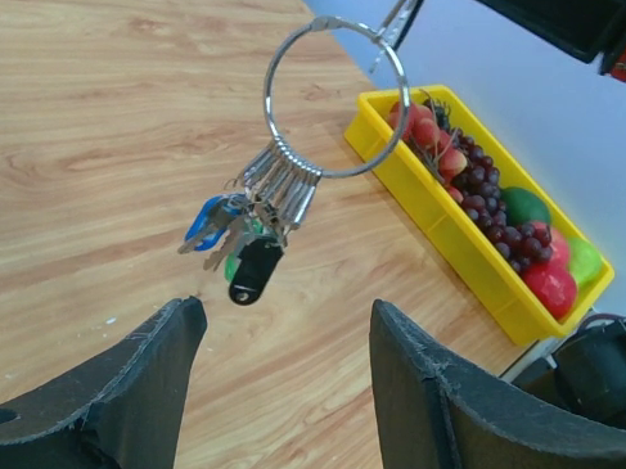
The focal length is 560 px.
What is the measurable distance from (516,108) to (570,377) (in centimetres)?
46.1

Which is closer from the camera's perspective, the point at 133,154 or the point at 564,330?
the point at 133,154

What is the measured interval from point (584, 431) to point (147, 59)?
0.627 meters

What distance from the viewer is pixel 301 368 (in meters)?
0.469

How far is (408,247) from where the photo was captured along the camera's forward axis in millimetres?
666

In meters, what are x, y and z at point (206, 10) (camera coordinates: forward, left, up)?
(0.751, 0.146, 0.303)

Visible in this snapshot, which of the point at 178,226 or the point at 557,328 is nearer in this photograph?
the point at 178,226

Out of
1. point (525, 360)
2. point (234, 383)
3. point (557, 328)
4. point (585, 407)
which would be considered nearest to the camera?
point (234, 383)

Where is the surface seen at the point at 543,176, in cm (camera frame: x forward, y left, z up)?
(83.1, -33.5, 8.4)

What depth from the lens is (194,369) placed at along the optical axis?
41.3 centimetres

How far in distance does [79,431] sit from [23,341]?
13.26 inches

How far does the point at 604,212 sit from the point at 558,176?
3.12 inches

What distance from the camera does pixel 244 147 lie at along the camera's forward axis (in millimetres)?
613

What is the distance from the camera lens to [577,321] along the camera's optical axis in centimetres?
65.0

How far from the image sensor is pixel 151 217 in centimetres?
48.0

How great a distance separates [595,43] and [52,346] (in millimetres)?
354

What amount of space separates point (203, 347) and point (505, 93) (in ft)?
2.055

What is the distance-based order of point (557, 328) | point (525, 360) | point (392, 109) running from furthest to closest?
point (392, 109), point (525, 360), point (557, 328)

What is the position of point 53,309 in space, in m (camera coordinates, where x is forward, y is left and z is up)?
(0.382, 0.184, -0.053)

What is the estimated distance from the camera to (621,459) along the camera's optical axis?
0.144 ft

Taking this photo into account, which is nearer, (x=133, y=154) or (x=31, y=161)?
(x=31, y=161)

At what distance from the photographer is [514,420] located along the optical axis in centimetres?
7.5

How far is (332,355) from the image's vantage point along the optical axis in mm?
497
